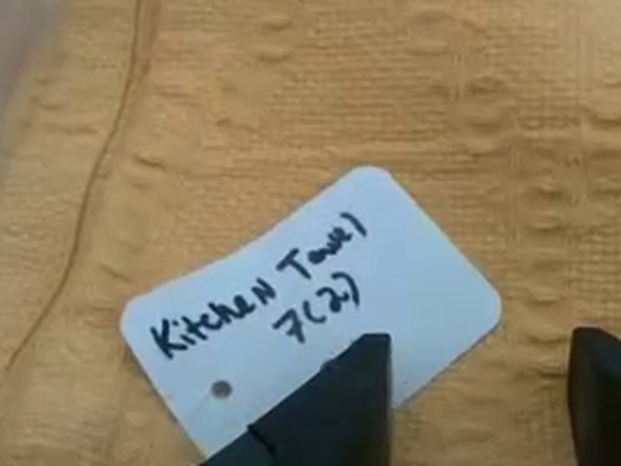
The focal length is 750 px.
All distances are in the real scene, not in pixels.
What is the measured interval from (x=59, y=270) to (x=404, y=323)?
0.182 feet

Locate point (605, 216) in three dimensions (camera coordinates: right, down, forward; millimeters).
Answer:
(48, -3, 116)

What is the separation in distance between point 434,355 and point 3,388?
0.063 metres

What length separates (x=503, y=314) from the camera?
11.2 cm

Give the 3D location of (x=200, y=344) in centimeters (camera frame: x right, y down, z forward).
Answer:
(-1.6, 1.7, 11.6)

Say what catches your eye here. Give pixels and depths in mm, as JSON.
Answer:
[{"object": "small white tag", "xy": [313, 307], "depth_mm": 118}]

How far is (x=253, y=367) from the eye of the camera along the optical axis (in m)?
0.114

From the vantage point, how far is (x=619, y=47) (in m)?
0.124

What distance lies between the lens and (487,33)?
0.130m

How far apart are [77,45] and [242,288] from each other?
0.060m

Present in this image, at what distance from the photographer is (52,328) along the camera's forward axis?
0.121 meters

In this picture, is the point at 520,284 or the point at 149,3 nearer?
the point at 520,284

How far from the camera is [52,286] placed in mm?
124

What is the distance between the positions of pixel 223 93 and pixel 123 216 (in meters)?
0.029

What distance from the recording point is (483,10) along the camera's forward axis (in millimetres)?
132

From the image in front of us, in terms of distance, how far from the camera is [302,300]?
0.119 metres
